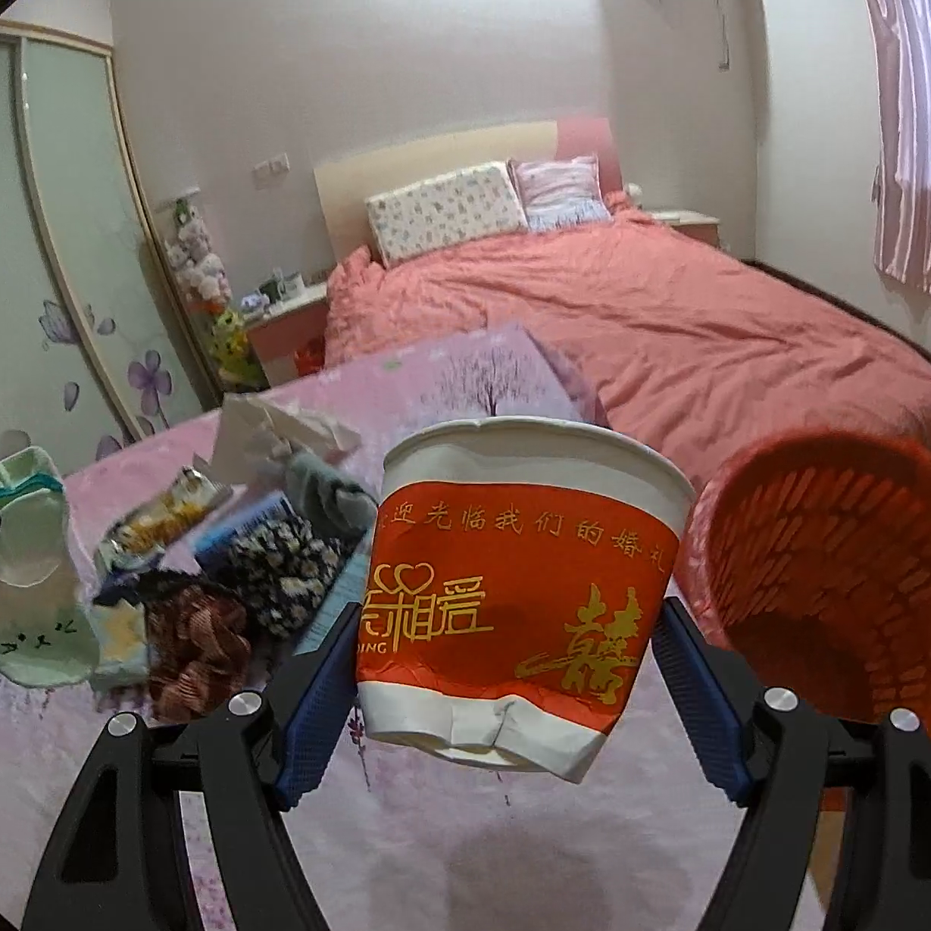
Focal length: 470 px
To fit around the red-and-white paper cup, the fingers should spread 0.065 meters.
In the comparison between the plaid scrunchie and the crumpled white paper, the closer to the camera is the plaid scrunchie.
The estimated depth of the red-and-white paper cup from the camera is 0.092 meters.
